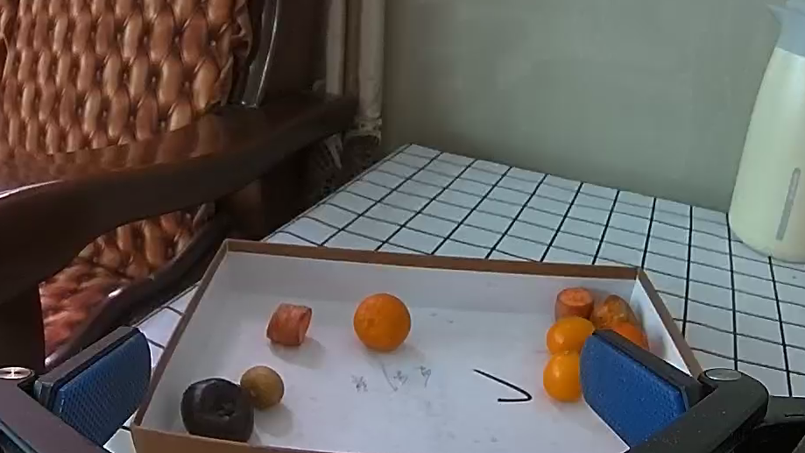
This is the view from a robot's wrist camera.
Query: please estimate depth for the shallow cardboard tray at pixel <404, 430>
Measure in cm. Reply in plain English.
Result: The range from the camera to the shallow cardboard tray at pixel <404, 430> is 37.8 centimetres.
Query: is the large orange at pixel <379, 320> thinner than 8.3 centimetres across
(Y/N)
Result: Y
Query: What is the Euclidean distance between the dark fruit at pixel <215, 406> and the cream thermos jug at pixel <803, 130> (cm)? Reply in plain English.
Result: Between the dark fruit at pixel <215, 406> and the cream thermos jug at pixel <803, 130>, the distance is 59.0 centimetres.
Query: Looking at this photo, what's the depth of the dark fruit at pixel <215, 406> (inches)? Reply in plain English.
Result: In camera coordinates, the dark fruit at pixel <215, 406> has a depth of 13.8 inches.
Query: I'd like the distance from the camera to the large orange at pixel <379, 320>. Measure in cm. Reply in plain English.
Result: The distance between the lens and the large orange at pixel <379, 320> is 43.8 centimetres.
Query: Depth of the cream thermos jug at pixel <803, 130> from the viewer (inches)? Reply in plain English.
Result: The camera sees the cream thermos jug at pixel <803, 130> at a depth of 21.7 inches.
